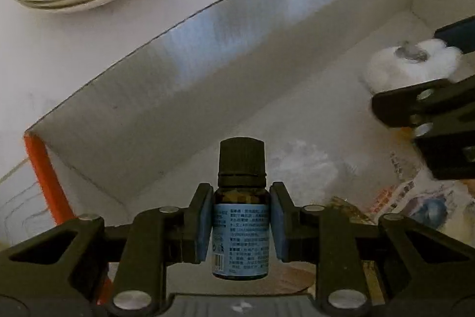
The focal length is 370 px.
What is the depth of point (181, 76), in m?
0.17
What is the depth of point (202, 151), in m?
0.24
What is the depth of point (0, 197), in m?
0.24
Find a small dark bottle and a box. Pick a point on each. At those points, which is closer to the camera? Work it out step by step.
Small dark bottle: pixel (240, 216), depth ≈ 13.1 cm
Box: pixel (267, 64), depth ≈ 21.4 cm
Comparison: 13.1 < 21.4
Answer: small dark bottle
